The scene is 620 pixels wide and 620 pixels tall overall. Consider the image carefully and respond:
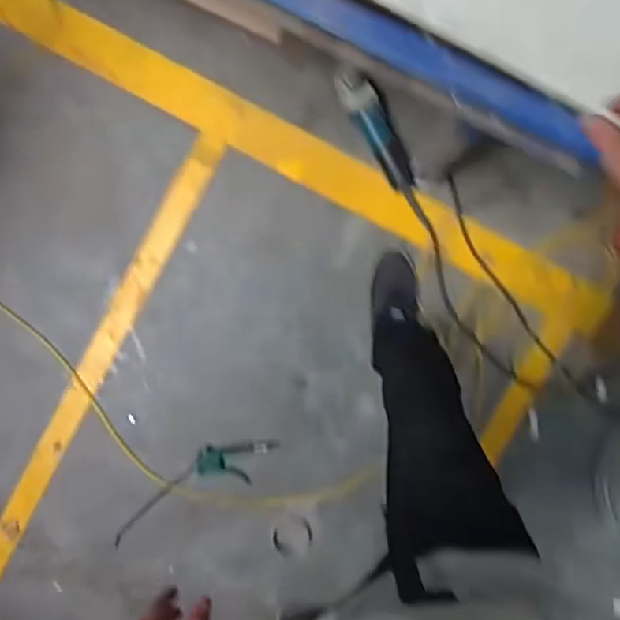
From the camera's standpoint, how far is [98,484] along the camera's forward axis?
1.38 meters

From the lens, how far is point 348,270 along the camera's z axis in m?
1.32

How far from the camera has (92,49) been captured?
1349mm

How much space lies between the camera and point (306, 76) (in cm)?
129.5

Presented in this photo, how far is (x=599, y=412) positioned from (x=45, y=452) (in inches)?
47.94

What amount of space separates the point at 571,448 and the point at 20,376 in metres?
1.24

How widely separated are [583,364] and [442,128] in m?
0.58

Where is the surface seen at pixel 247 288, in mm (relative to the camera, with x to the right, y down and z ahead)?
(-136, -47, 1338)

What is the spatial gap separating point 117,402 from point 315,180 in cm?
66.3

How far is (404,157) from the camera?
1.31m

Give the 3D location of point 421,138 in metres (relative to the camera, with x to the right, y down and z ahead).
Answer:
(0.234, -0.359, 1.290)

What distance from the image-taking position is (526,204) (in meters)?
1.32

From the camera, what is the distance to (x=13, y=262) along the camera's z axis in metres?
1.39

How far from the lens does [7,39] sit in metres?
1.36

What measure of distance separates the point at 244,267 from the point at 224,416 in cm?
33.4

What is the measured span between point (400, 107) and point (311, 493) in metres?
0.85

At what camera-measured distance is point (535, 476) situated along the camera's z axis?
133.5cm

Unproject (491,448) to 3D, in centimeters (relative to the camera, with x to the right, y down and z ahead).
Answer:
(39.5, 30.2, 134.4)
